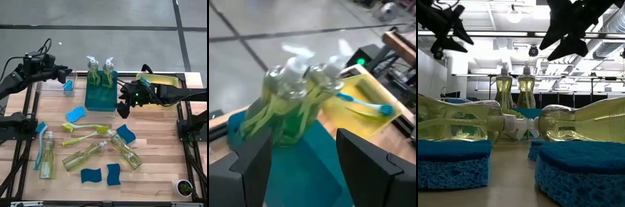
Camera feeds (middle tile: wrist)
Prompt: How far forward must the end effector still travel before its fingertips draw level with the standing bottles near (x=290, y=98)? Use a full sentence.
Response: The approach depth from the fingertips to the standing bottles near (x=290, y=98) is about 13.8 cm.

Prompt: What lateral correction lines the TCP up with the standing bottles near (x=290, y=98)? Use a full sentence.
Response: The lateral move that lines the hand up with the standing bottles near (x=290, y=98) is 1.2 cm left.

